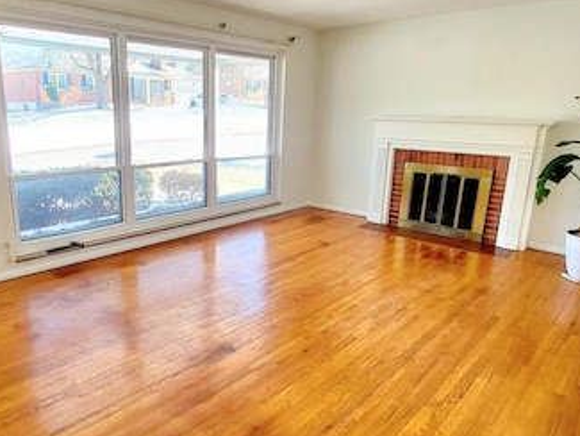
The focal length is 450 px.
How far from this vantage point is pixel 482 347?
2770 millimetres

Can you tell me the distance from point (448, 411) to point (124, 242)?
3.06 metres

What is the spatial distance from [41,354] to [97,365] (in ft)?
1.15

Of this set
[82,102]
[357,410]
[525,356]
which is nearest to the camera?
[357,410]

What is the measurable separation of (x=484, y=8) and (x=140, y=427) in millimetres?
4737

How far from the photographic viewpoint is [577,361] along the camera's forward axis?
8.85 feet

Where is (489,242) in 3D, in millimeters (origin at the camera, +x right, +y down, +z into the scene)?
(1981, 232, 4872)

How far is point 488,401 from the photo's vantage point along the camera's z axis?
7.50 ft

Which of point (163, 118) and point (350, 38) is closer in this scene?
point (163, 118)

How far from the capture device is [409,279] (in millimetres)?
3734

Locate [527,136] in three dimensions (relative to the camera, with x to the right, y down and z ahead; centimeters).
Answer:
(217, -77, 449)

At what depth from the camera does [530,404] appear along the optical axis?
2.29 meters

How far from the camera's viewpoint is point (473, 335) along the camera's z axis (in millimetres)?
2907

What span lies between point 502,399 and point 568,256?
207cm

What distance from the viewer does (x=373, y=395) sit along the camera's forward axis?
2246mm

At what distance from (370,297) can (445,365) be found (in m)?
0.86

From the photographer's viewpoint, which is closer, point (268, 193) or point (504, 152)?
point (504, 152)

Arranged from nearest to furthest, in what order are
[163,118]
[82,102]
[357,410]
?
[357,410] → [82,102] → [163,118]

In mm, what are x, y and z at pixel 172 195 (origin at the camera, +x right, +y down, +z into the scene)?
(-1273, -241, 4623)

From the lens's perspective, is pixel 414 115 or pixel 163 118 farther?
pixel 414 115

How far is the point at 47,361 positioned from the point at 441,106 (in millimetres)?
4546

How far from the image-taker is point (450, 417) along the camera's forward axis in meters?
2.15

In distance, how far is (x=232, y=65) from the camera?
493cm
